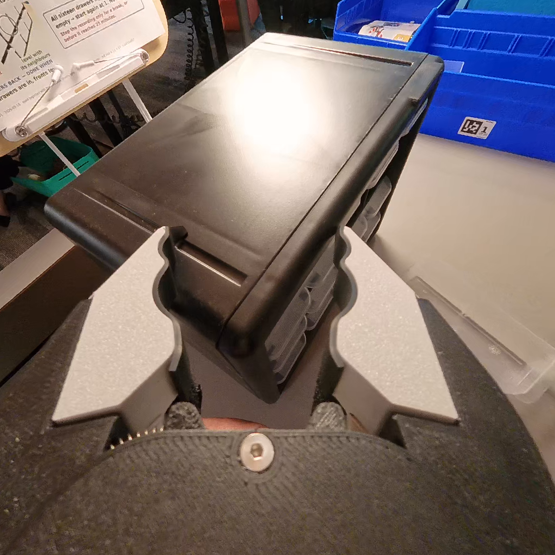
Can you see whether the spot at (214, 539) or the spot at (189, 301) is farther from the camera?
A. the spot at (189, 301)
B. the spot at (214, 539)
A

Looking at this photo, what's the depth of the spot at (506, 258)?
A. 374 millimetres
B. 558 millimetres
A

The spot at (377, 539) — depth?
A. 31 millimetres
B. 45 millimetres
B

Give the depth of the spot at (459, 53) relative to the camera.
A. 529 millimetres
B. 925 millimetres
A

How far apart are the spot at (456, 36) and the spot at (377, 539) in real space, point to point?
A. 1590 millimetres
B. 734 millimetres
B

